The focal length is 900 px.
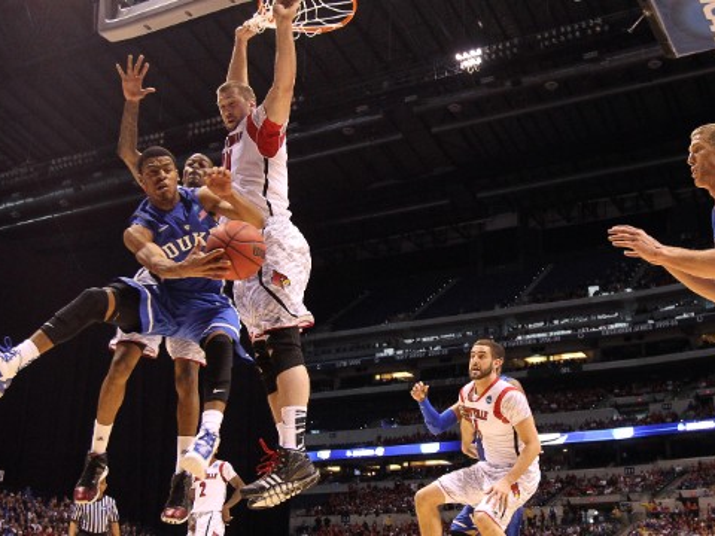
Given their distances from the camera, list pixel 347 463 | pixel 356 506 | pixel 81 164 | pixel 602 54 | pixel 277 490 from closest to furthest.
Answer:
1. pixel 277 490
2. pixel 602 54
3. pixel 81 164
4. pixel 356 506
5. pixel 347 463

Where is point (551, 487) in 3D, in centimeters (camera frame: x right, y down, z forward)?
(683, 772, 3176)

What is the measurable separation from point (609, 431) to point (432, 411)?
2500 centimetres

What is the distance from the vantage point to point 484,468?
7615 millimetres

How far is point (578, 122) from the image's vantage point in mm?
29491

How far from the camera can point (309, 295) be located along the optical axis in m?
43.8

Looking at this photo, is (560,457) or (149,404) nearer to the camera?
(149,404)

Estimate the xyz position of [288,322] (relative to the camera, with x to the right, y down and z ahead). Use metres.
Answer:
(-0.38, 0.30, 4.93)

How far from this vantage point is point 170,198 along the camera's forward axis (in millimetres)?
5469

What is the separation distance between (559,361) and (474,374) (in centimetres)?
3160

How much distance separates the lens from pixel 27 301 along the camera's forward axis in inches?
885

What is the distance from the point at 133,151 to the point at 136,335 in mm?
1274

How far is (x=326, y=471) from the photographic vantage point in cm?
4173

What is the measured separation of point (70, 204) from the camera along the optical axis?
3159 centimetres

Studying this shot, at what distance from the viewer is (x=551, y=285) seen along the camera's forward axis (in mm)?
37872

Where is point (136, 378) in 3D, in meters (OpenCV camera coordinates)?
(-6.23, 3.13, 25.20)

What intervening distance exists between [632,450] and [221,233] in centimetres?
3254

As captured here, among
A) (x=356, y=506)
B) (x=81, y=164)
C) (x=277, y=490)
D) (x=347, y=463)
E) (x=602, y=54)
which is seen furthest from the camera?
(x=347, y=463)

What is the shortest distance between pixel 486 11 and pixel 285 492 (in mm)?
20597

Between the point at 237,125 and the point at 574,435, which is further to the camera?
the point at 574,435

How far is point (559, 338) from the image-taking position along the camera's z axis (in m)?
35.7

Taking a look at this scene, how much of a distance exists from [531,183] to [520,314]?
5.86 metres

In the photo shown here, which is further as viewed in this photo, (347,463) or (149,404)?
(347,463)
